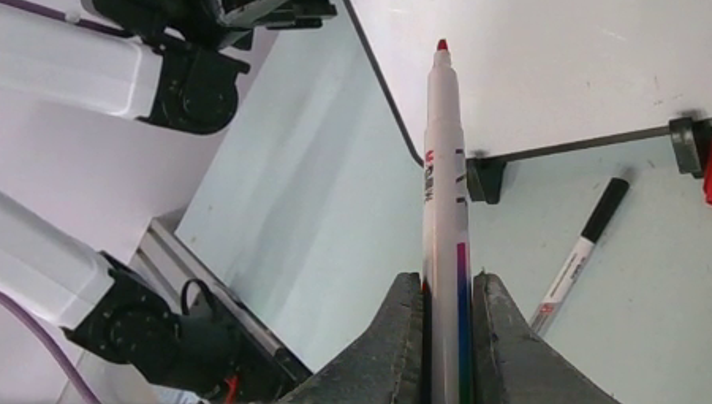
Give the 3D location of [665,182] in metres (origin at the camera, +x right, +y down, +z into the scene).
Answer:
(0.181, -0.011, 0.378)

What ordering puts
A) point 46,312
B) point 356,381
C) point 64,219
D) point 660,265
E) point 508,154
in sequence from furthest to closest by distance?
point 64,219
point 46,312
point 508,154
point 660,265
point 356,381

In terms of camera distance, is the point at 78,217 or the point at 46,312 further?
the point at 78,217

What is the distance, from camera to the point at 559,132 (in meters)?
0.415

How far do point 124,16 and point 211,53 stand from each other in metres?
0.063

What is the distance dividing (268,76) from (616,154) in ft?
1.654

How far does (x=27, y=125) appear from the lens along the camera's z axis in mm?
799

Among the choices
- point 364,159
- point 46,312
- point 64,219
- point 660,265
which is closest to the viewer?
point 660,265

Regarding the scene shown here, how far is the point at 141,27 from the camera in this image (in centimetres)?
51.9

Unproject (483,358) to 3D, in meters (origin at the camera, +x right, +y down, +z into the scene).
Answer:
(0.018, 0.022, 0.093)

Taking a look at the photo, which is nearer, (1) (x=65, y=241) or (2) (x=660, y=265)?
(2) (x=660, y=265)

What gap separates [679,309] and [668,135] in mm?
98

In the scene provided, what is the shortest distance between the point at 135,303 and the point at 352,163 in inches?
8.38

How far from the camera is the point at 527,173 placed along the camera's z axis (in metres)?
0.461

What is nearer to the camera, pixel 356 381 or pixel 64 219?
pixel 356 381

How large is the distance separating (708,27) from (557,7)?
3.34 inches

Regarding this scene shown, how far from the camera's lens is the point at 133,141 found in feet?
2.825

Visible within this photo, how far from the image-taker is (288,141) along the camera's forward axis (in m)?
0.726

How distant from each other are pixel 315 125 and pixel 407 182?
17.3 centimetres

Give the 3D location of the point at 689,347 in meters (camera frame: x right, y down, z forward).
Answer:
(0.174, 0.076, 0.334)

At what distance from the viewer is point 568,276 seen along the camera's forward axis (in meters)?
0.404

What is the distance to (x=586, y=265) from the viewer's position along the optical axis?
399mm

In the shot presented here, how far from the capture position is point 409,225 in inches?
21.15
